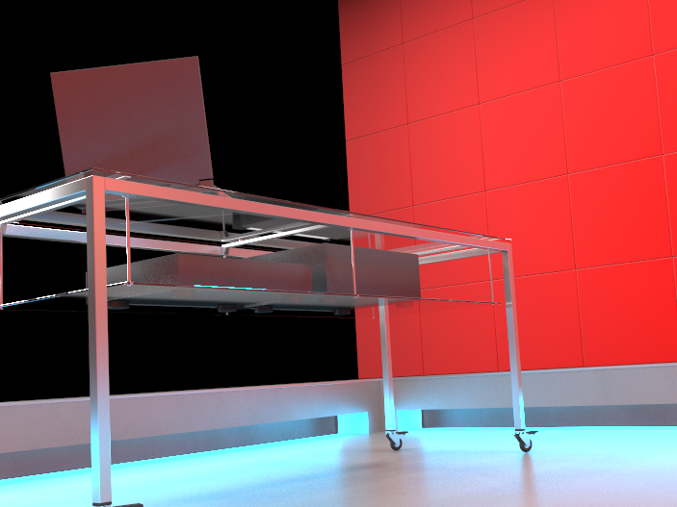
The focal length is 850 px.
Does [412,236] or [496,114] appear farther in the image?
[496,114]

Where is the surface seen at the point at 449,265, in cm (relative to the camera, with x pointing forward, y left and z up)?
(485, -63, -7)

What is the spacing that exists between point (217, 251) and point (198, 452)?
1284 millimetres

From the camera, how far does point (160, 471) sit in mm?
2796

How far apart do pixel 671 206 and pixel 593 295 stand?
58 centimetres

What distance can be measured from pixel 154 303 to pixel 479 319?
2.90m

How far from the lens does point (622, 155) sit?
13.8 feet

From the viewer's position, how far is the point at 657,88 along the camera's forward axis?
13.5 feet

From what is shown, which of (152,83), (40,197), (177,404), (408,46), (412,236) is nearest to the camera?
(40,197)

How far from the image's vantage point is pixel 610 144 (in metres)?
4.26

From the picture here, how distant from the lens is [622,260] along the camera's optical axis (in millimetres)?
4164

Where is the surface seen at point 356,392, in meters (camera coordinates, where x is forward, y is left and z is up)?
(3.97, -0.09, -0.65)

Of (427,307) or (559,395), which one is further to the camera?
(559,395)

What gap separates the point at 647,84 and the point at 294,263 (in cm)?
256

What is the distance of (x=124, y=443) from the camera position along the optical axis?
3238 mm

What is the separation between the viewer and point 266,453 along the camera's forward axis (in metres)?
3.24

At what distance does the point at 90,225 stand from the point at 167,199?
184mm

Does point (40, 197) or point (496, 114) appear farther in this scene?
point (496, 114)

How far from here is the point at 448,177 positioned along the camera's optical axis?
4897 mm

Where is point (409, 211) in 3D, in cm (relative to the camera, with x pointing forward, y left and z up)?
(506, -42, 25)

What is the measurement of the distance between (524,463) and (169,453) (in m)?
1.56

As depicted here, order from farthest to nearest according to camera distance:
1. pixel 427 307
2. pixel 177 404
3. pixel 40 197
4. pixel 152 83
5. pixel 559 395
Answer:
pixel 559 395, pixel 177 404, pixel 427 307, pixel 152 83, pixel 40 197

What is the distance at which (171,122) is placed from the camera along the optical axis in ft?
6.18
